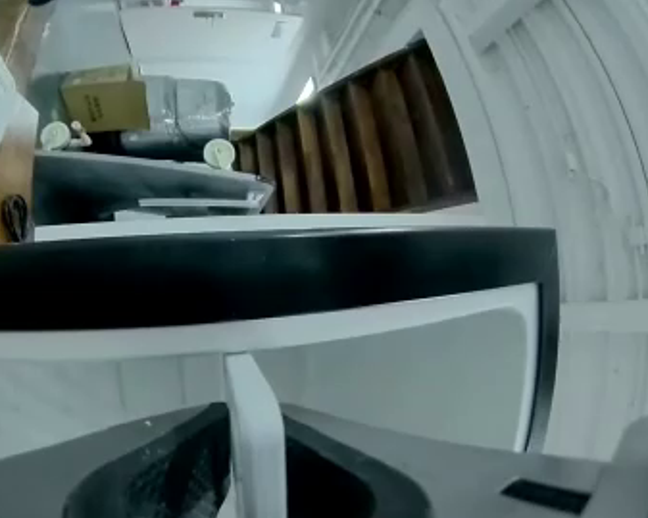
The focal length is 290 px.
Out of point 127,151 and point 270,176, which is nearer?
point 127,151

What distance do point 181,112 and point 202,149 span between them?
33.2 cm

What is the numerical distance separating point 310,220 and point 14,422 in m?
1.22

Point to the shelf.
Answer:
[252, 440]

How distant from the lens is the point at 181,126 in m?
1.86

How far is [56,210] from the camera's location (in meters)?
1.03

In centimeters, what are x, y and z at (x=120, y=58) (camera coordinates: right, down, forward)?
(-203.0, -225.0, 225.4)

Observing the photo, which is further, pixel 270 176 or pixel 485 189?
pixel 270 176

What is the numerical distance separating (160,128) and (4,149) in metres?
1.80

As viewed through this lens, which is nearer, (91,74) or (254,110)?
(91,74)

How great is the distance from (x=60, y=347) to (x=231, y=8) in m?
3.76

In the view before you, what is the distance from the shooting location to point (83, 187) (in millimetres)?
1022

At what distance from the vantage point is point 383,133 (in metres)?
2.39

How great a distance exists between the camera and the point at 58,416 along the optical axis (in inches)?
7.32

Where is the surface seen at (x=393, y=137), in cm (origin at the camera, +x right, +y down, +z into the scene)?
(57.6, -94.6, 229.5)

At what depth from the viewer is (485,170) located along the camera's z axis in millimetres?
1716

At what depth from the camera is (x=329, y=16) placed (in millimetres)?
2990

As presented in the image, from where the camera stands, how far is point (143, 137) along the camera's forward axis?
170.7 centimetres
